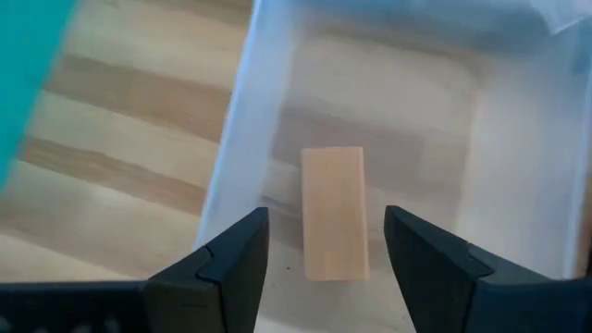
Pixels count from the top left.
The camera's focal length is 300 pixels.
Range to point 250,283? Round it. It's about 8 centimetres away.
Which of the light-wood bar at 332,214 and point 36,193 is at the greater distance from the camera? Point 36,193 is deeper.
distance from camera to point 426,67? Round it. Its depth is about 18 centimetres.
what depth is point 498,18 at
Round it. I'd say 18 centimetres.
